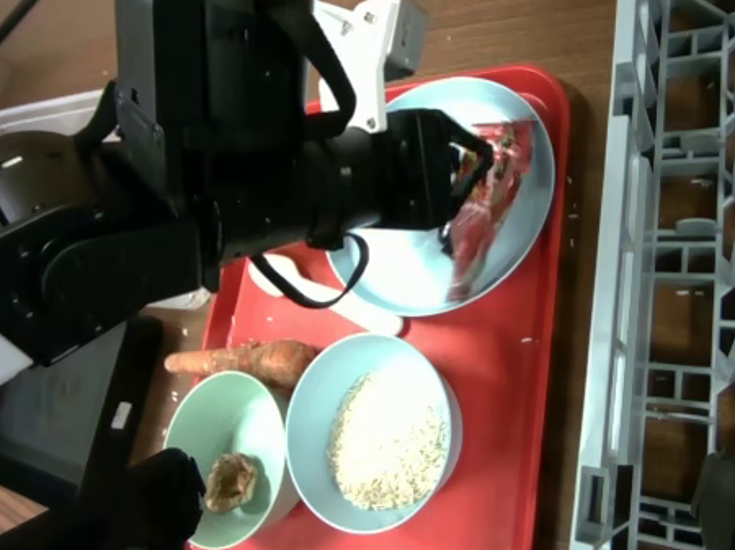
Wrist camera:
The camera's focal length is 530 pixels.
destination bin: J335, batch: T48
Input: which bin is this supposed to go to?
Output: it should go to bin J335.
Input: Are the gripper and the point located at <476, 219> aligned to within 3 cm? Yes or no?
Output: No
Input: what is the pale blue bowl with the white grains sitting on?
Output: the red tray
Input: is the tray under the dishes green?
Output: no, the tray is red.
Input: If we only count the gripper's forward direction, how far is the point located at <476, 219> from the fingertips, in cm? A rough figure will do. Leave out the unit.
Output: 27
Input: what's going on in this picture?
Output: a black robot arm reaches over a red tray holding a plate with a shiny red item, a carrot, a white spoon-like utensil and two bowls, one of them with white grains in it.
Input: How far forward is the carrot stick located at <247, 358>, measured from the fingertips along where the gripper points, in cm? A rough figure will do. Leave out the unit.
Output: 27
